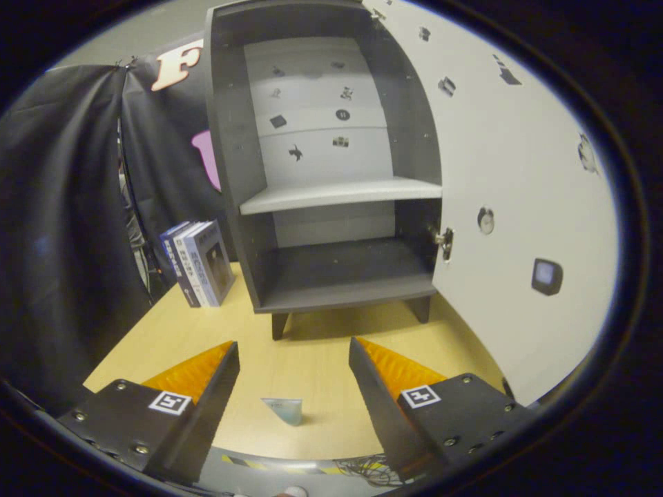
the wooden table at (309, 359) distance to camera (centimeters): 40.4
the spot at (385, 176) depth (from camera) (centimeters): 56.7
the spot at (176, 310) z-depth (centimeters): 56.2
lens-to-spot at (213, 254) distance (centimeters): 57.4
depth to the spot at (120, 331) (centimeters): 56.9
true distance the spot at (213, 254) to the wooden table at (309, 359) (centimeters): 41.3
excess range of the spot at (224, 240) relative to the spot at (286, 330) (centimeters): 23.3
